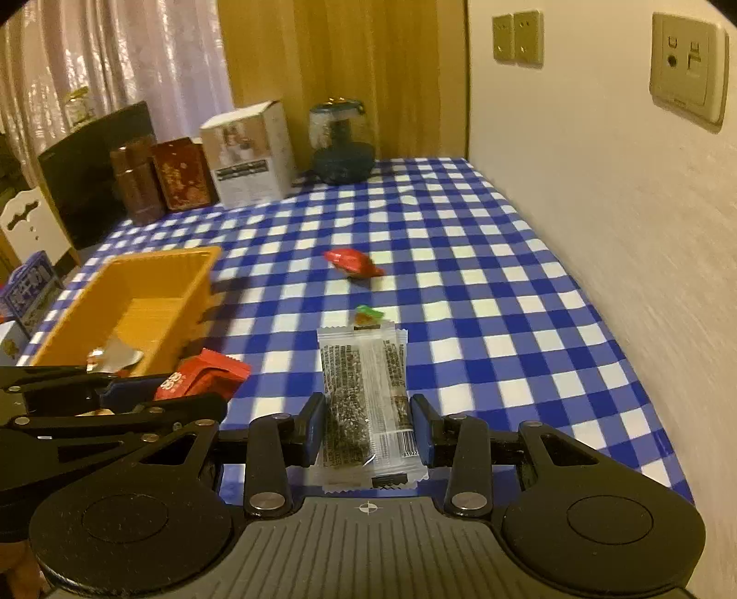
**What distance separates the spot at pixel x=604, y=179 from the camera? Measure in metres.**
0.284 m

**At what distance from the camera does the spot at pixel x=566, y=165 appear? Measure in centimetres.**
35.1 cm

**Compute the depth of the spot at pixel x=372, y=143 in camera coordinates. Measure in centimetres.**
69.4 cm

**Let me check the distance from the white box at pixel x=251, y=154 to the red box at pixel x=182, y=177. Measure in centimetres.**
18.0 cm

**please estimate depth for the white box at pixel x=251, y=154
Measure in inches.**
21.8 in

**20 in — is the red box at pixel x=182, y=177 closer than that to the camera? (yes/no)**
no

